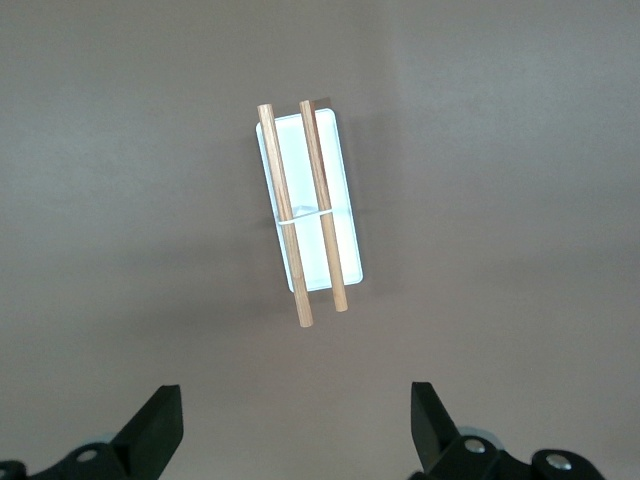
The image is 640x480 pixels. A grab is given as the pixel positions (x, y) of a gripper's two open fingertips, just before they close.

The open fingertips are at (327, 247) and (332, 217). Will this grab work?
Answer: No

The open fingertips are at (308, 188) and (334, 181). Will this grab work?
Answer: Yes

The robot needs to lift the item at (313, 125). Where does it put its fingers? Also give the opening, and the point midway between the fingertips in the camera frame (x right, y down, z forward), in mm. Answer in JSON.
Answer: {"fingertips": [[312, 233], [346, 226]], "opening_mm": 42, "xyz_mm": [8, -17, 461]}

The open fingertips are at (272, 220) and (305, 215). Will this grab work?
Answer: Yes

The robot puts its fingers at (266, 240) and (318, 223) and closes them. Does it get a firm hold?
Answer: Yes

